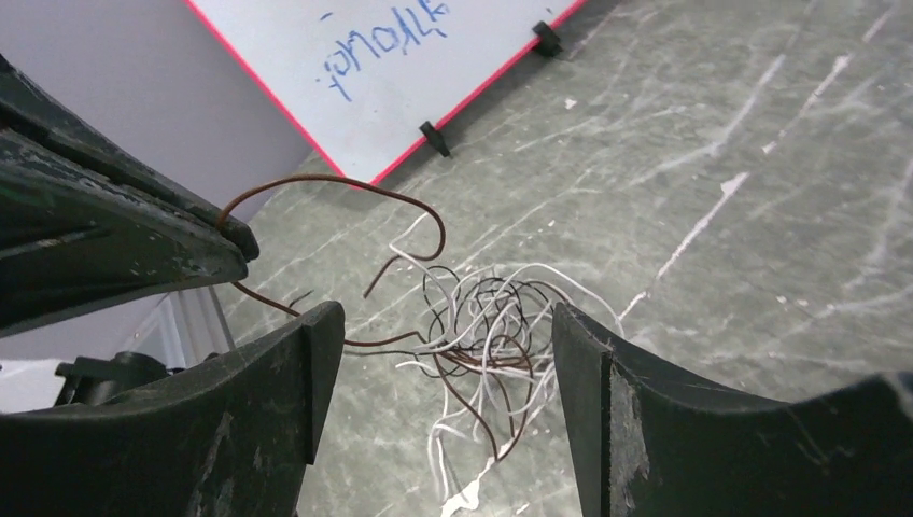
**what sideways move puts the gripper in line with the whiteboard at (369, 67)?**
Left by 0.09 m

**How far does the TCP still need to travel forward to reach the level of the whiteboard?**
~0.38 m

